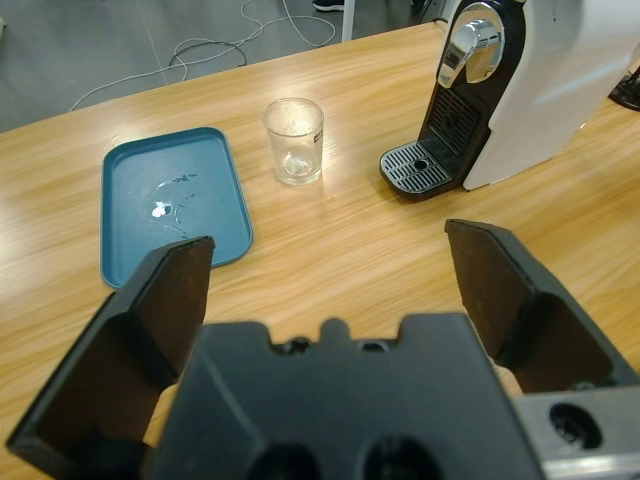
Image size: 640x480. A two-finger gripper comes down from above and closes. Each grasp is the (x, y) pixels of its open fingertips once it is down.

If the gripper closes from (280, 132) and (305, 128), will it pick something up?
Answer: No

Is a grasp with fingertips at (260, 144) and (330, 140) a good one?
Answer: Yes

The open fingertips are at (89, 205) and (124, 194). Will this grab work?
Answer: Yes

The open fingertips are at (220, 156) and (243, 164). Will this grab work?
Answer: No

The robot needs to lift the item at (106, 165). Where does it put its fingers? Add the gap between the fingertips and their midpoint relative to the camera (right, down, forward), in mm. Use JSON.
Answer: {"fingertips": [[227, 186], [248, 181]], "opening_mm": 28, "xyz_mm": [-121, -102, 404]}

